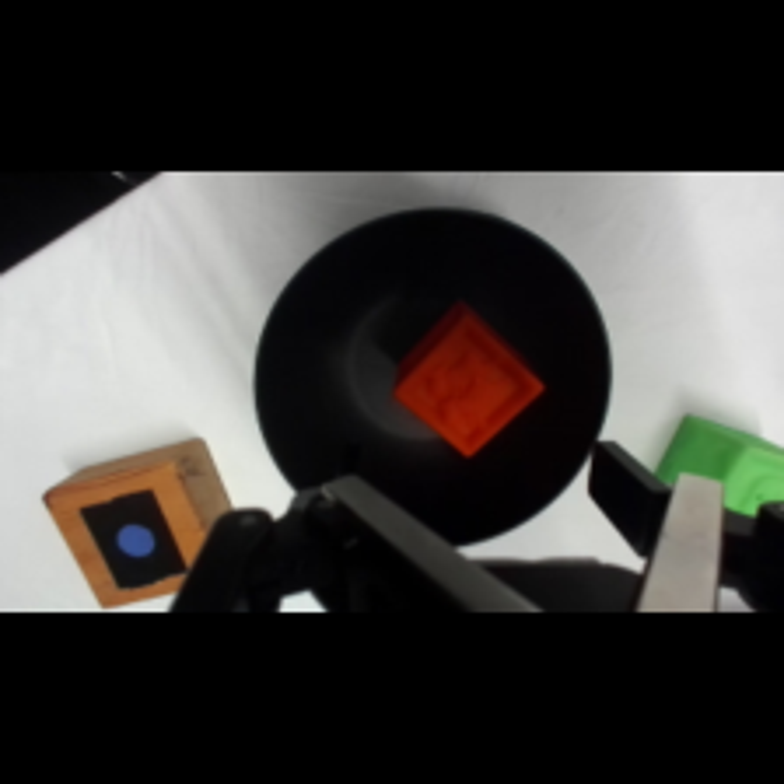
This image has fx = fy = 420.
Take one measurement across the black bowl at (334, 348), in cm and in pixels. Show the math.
Physical size ≈ 16.7 cm
Edge pixels: (275, 311), (599, 423)
Apparent size = √((599 − 275)² + (423 − 311)²) = 343 px
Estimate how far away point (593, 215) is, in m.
0.238
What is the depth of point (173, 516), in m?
0.253
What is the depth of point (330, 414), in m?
0.254
